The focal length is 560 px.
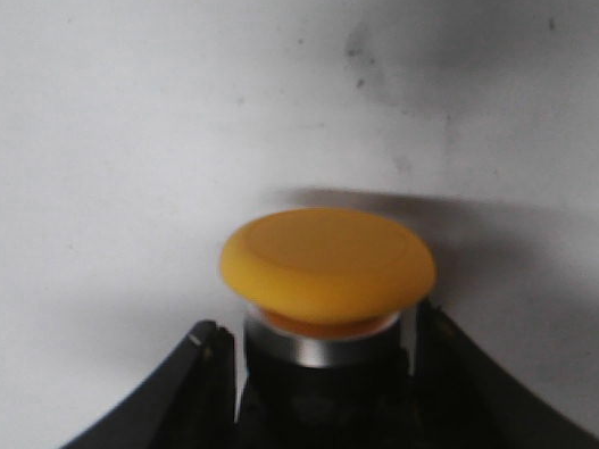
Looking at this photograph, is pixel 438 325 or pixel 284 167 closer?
pixel 438 325

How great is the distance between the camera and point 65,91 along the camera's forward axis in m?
0.131

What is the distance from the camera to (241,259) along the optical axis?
3.84 inches

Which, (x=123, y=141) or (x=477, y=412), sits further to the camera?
(x=123, y=141)

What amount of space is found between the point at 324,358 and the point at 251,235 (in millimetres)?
26

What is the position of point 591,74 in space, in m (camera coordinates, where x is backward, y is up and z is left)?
(-0.110, 0.030, -0.058)

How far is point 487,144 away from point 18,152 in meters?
0.110

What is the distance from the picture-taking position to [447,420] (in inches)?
2.99

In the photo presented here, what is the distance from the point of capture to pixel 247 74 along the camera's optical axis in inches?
4.81

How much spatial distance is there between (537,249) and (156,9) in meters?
0.098

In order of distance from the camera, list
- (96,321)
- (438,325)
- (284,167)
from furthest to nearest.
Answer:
(96,321) → (284,167) → (438,325)

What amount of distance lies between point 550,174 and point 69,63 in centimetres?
10.9

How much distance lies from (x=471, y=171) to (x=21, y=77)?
0.344 feet

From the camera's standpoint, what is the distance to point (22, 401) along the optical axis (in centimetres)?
16.4

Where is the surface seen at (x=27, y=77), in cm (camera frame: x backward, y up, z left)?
(-13.1, 3.4, 6.3)

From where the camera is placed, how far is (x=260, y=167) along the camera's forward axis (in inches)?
5.06

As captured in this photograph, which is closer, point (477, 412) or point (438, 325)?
point (477, 412)

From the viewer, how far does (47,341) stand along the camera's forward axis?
15.5cm

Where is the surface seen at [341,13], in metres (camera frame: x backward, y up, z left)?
(-0.115, 0.044, -0.009)

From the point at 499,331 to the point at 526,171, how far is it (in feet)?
0.127

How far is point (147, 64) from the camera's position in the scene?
0.125 m

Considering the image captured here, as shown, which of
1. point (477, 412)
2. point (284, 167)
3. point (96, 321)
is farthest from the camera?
point (96, 321)

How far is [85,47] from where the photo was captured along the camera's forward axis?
126mm
